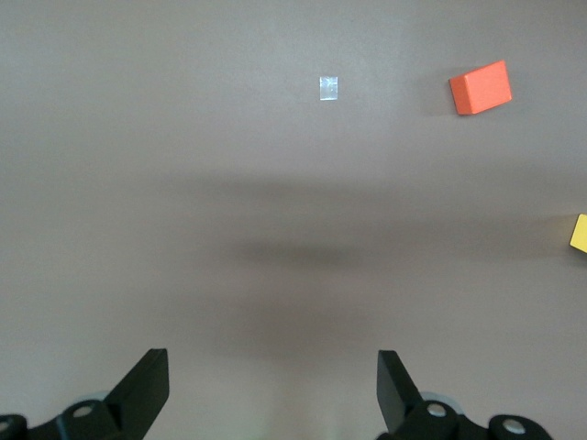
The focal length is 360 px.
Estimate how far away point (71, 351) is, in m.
0.62
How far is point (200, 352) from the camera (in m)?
0.61
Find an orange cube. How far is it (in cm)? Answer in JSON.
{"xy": [481, 89], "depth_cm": 43.2}
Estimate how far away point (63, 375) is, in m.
0.63
